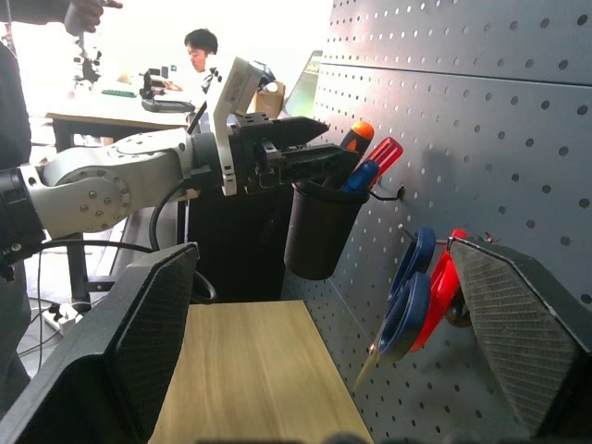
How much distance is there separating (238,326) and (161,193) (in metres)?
0.330

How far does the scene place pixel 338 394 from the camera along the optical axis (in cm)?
46.8

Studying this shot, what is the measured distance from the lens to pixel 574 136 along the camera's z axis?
8.67 inches

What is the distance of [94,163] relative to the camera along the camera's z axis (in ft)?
0.898

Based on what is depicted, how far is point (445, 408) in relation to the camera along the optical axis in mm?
307

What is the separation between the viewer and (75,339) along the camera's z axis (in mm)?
63

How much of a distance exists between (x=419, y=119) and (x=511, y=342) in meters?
0.330

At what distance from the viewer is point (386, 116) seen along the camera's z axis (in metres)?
0.432

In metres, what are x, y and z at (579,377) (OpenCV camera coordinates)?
(0.048, 0.026, 0.060)

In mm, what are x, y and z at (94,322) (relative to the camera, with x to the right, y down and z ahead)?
(-36, 18, 66)

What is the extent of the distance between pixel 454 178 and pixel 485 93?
7.2 cm

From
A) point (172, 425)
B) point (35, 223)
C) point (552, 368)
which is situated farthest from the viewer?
point (172, 425)

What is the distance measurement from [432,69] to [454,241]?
0.302 meters

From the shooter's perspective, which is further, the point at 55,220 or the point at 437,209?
the point at 437,209

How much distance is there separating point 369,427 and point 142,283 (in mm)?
432

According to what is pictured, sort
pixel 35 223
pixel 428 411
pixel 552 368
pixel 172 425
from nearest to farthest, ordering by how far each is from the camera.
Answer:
pixel 552 368
pixel 35 223
pixel 428 411
pixel 172 425

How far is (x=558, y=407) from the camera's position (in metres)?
0.064

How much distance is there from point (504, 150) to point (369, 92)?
0.247m

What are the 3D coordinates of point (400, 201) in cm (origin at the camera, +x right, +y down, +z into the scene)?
(12.0, -2.3, 40.2)

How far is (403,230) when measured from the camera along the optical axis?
0.394 metres

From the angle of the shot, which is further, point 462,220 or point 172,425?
point 172,425

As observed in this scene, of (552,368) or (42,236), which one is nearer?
(552,368)

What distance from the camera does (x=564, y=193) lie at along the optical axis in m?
0.226
